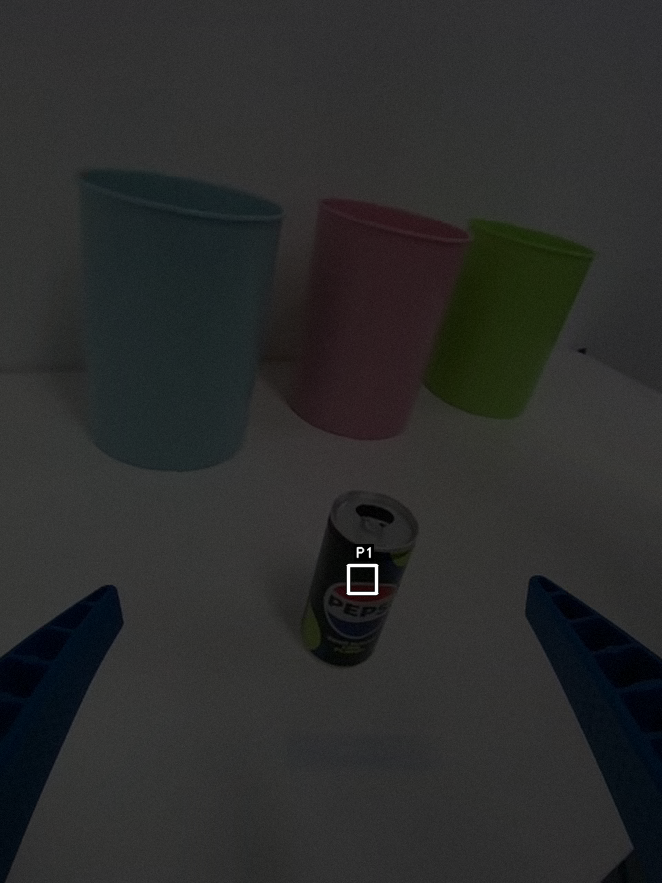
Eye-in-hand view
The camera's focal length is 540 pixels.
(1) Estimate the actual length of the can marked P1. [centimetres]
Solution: about 11.2 centimeters
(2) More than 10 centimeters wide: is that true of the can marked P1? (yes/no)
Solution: no
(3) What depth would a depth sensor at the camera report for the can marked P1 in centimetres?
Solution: about 30.5 centimeters
